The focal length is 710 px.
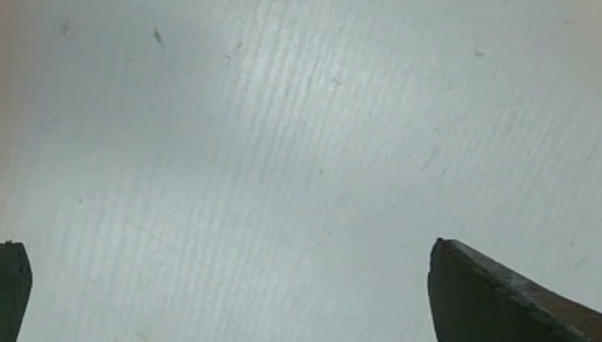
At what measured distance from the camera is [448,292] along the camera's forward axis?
0.141 m

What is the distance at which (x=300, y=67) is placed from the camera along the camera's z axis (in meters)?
0.280

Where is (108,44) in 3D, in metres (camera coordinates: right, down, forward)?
(-0.072, -0.047, 0.258)

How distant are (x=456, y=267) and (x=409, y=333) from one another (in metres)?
0.204

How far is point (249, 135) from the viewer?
0.283 metres

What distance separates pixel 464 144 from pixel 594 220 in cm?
7.9

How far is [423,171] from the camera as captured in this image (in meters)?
0.308

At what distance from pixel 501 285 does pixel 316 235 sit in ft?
0.620

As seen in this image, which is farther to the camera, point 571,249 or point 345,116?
point 571,249

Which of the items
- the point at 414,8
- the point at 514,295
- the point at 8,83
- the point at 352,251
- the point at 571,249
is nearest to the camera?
the point at 514,295

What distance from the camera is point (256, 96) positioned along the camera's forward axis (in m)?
0.279

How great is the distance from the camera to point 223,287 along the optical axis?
300 millimetres

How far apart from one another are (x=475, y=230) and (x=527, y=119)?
53mm

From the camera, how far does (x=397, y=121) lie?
0.978 ft

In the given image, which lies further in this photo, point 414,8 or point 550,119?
point 550,119

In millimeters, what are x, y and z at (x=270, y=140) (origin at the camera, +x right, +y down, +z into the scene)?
(-13, -12, 286)

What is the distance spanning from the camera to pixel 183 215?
286 mm

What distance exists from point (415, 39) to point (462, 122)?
0.043 m

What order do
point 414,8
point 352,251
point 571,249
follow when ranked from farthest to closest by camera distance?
point 571,249 > point 352,251 > point 414,8

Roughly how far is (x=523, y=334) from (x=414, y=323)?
23.0 cm

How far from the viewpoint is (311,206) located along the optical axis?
0.982 feet

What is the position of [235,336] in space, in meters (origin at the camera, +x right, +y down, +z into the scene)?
(-0.029, 0.072, 0.309)

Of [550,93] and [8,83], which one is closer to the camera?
[8,83]
